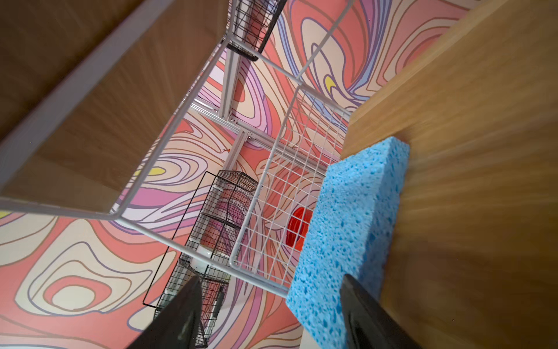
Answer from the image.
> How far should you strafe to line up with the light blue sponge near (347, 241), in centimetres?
Right: 5.0cm.
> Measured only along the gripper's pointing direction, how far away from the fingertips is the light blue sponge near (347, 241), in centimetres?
2.7cm.
